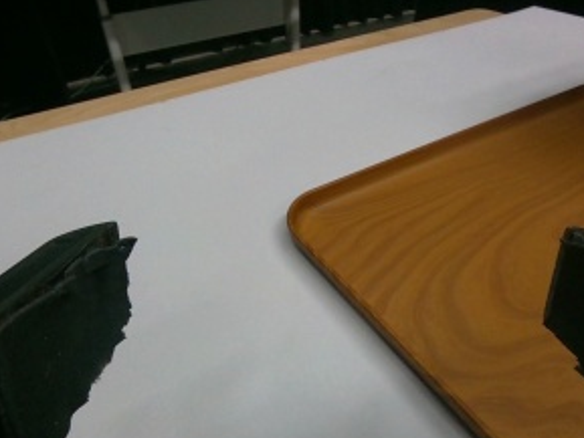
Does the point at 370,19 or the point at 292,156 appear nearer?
the point at 292,156

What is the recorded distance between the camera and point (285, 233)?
11.19 inches

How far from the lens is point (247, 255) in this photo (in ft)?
0.89

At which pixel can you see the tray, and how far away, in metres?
(492, 257), 0.256 metres

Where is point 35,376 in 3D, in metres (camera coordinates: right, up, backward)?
(-0.038, -0.023, -0.063)

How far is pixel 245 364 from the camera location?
21.0cm

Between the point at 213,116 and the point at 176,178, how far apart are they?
10.6 cm

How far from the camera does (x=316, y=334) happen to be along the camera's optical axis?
22.3 centimetres

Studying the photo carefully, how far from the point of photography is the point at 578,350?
0.266ft

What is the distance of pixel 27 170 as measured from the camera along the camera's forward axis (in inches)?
13.95

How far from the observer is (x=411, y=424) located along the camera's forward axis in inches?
7.24

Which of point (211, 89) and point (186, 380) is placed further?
point (211, 89)

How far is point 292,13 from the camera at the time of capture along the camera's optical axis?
47.75 inches

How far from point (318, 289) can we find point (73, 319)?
18.3 cm

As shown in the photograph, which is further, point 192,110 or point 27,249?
point 192,110

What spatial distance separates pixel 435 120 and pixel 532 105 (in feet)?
0.29

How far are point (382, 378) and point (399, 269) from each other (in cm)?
7.0

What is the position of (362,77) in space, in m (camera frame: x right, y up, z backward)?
(0.078, 0.155, -0.482)
